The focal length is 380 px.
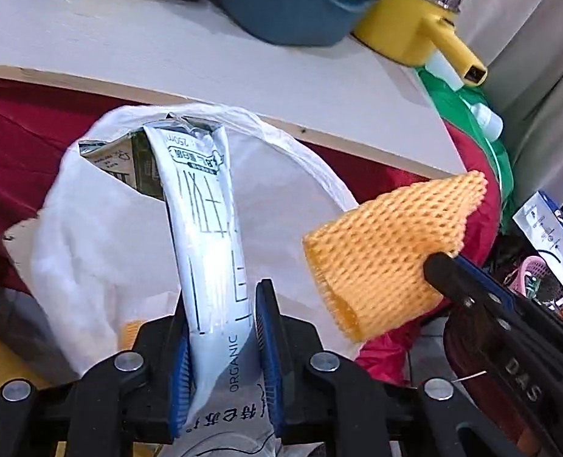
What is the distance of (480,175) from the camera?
21.2 cm

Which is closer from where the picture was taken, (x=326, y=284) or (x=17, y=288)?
(x=326, y=284)

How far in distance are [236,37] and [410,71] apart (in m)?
0.28

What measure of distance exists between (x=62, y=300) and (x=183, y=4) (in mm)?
411

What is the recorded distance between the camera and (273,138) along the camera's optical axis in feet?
1.07

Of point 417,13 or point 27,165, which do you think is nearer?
point 417,13

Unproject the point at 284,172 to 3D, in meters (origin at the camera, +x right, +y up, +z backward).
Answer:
(0.003, 0.051, -0.342)

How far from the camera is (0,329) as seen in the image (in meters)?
0.73

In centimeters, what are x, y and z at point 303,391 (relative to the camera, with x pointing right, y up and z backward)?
(0.6, -3.5, -7.5)

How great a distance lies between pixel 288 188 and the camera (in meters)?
0.35

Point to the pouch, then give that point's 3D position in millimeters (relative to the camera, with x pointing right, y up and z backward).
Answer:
(207, 236), at (-19, -2, -96)

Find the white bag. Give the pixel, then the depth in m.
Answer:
[103, 236], 0.210 m

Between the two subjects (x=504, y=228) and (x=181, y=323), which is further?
(x=504, y=228)

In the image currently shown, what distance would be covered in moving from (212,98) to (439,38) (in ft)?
1.06

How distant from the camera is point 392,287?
19.4cm

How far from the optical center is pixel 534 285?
0.68 meters

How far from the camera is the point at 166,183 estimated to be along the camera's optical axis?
9.4 cm

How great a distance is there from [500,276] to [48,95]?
0.98 m

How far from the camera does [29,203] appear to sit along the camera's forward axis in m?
0.60
